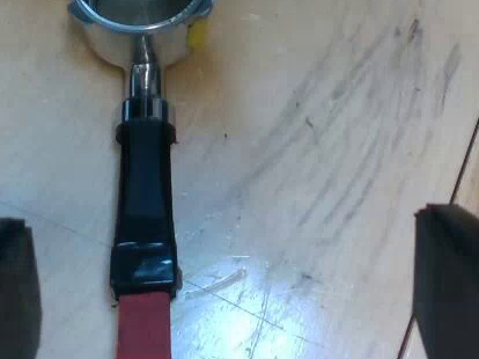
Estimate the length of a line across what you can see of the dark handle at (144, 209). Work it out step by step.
True size ≈ 6.9 cm
Endpoints: (144, 118), (144, 291)
Size in the image = 291 − 118 = 173 px
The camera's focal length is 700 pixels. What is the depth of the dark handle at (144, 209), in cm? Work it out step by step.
Distance = focal length × true size / size in the image = 700 × 6.9 / 173 = 27.9 cm
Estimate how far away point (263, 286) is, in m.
0.29
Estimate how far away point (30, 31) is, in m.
0.33
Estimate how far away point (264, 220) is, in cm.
30.2
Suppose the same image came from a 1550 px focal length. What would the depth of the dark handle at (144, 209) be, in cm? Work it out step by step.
Distance = focal length × true size / size in the image = 1550 × 6.9 / 173 = 61.8 cm
